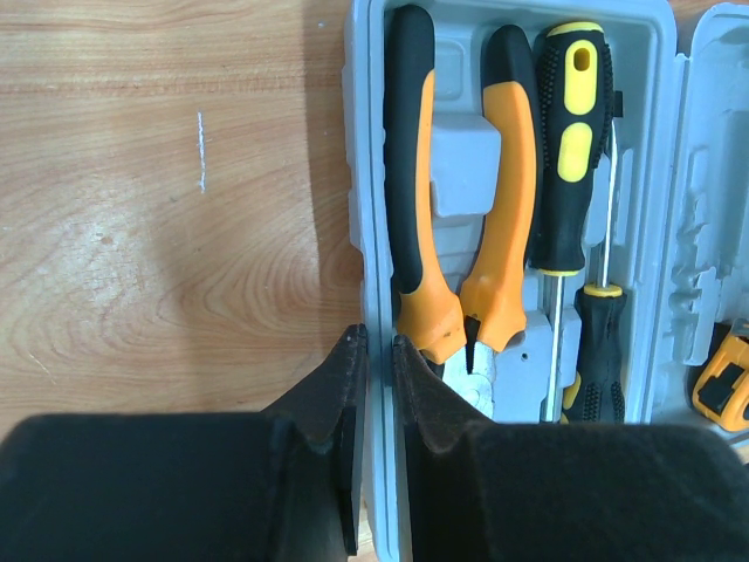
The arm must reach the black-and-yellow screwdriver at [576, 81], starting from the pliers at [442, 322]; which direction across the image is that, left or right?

right

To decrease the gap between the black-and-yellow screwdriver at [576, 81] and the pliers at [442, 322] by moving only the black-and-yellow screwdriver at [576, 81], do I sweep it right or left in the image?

left

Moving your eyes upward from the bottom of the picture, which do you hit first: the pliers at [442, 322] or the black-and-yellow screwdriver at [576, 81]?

the pliers

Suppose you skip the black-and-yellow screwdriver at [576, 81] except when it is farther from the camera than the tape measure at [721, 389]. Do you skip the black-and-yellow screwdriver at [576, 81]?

yes

